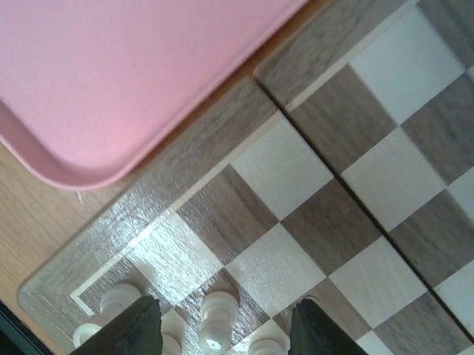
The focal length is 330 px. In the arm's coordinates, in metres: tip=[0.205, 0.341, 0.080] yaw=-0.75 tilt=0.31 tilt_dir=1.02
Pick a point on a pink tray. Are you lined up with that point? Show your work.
Pink tray: at (80, 84)
Going straight down, the gripper lands at: (236, 267)
Gap right in the image ≈ -0.074 m
Gap up in the image ≈ 0.078 m
Image right, in the arm's axes = (cos(yaw), sin(yaw)) = (cos(-0.75), sin(-0.75)) = (0.732, -0.682)
Image up, in the arm's axes = (-sin(yaw), cos(yaw)) = (0.682, 0.732)
Move = gap right * image right + gap up * image up = -0.074 * (0.732, -0.682) + 0.078 * (0.682, 0.732) = (-0.001, 0.108) m
New position = tip + move = (0.205, 0.341) + (-0.001, 0.108) = (0.204, 0.449) m
Distance to move = sqrt((-0.001)^2 + 0.108^2) = 0.108 m
Lined up (within 0.02 m)? 0.108 >= 0.02, so no
